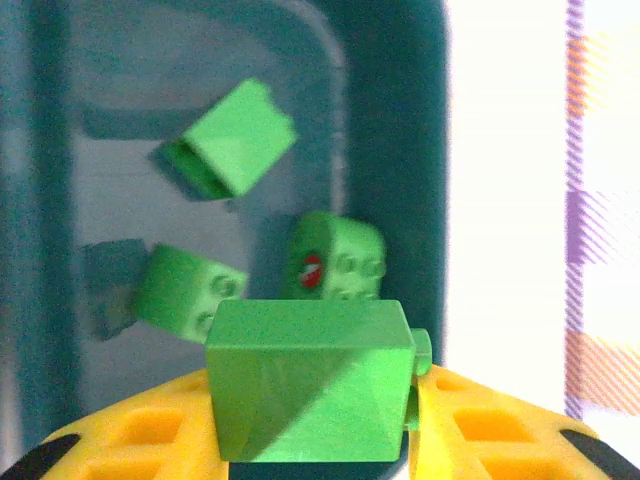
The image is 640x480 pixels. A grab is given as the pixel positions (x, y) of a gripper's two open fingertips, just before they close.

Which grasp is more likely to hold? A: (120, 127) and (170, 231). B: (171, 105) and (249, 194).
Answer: B

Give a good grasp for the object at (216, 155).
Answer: [[181, 92], [261, 187]]

